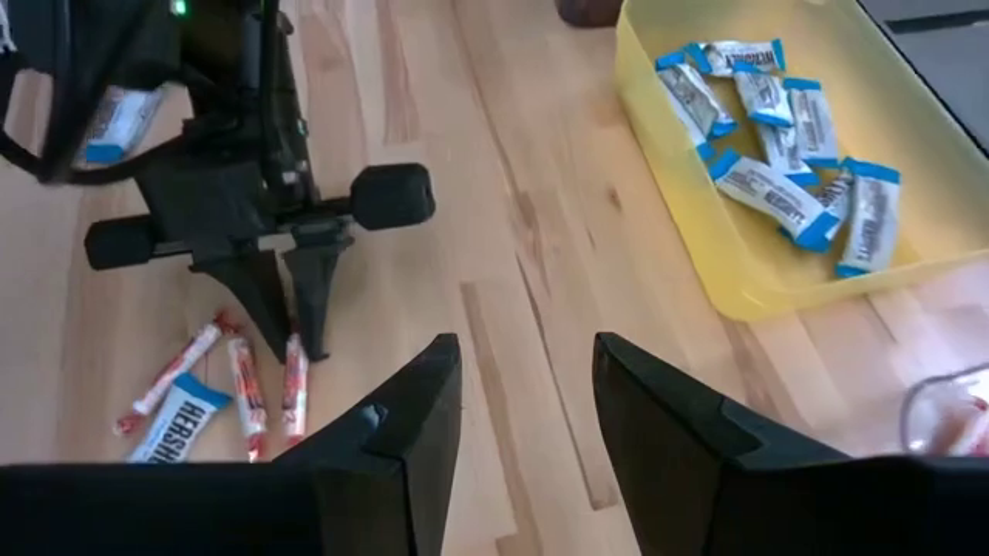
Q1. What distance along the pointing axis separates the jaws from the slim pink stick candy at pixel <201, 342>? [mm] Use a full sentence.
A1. The axial distance from the jaws to the slim pink stick candy at pixel <201, 342> is 177 mm.

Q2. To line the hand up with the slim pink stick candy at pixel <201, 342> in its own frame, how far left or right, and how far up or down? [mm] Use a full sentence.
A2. The gripper should go 189 mm to the left and 91 mm down.

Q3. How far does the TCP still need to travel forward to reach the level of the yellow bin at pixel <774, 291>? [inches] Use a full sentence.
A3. For the fingertips to be even with the yellow bin at pixel <774, 291>, the arm must advance 6.2 in.

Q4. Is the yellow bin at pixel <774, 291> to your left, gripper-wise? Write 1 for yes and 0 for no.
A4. 0

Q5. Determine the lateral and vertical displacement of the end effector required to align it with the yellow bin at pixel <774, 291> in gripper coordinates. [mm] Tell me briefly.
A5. Move 145 mm to the right and 49 mm down.

